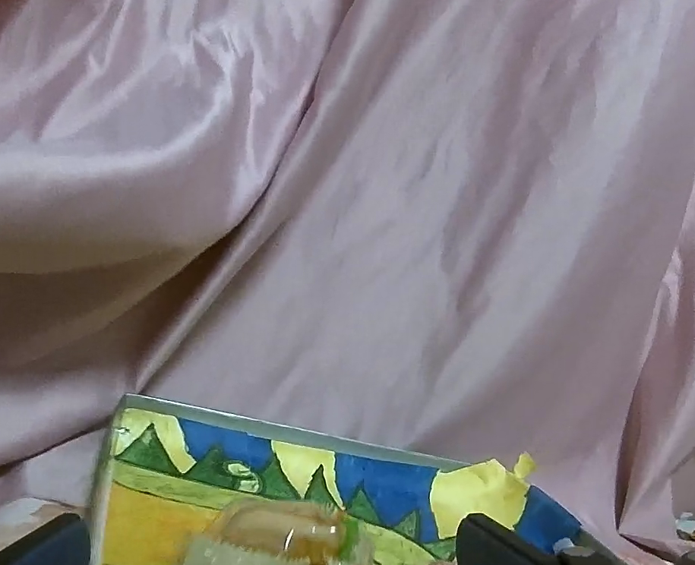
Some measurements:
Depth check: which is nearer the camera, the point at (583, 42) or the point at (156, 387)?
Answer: The point at (156, 387)
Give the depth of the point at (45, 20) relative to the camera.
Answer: 0.324m
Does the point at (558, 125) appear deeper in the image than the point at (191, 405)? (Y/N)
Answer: Y
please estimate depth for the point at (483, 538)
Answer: 0.116m
